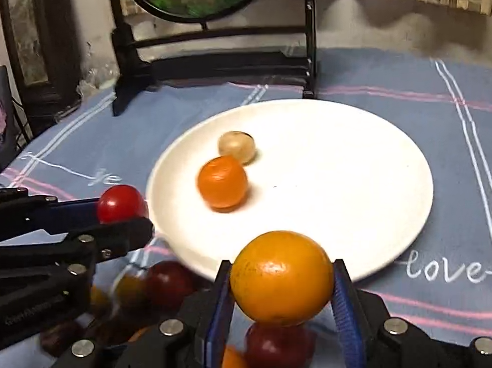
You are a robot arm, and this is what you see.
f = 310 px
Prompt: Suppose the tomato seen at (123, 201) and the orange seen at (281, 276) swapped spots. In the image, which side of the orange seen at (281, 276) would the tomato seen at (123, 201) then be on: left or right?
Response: Right

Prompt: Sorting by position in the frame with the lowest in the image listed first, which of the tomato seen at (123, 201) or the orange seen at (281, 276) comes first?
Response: The orange

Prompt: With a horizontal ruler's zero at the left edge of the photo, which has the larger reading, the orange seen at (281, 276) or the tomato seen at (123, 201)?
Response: The orange

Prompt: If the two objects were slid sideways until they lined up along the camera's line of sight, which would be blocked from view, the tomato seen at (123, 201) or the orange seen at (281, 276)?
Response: The tomato

